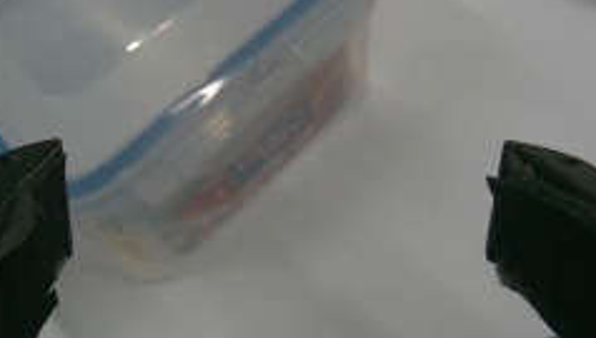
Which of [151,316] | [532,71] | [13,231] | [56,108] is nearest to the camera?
[13,231]

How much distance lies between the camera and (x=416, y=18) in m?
0.221

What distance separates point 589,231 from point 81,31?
12.5 cm

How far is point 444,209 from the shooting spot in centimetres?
18.0

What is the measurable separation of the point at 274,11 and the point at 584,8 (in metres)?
0.137

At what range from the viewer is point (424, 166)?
0.188 meters

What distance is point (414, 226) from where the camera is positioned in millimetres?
178

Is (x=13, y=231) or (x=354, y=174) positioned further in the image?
(x=354, y=174)

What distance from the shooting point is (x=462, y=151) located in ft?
0.621

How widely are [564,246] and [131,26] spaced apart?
111 millimetres

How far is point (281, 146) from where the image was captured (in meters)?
0.188

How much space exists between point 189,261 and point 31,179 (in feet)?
0.347

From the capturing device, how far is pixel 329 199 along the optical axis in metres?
0.186

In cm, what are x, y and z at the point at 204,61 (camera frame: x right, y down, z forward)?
(-2.3, -2.7, 13.1)

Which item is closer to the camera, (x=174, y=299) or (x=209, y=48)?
(x=209, y=48)

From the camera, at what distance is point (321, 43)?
144 millimetres

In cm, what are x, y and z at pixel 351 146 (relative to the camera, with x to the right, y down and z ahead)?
(1.8, -0.8, 19.5)

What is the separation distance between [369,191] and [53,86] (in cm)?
10.5

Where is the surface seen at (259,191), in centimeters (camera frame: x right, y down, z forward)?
(-1.4, 0.8, 18.9)

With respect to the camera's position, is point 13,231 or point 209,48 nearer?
point 13,231

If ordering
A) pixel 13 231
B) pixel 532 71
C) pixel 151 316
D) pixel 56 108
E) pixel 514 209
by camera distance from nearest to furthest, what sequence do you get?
pixel 13 231, pixel 514 209, pixel 56 108, pixel 151 316, pixel 532 71

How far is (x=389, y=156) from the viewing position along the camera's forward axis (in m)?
0.191

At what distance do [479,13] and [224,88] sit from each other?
0.132 m
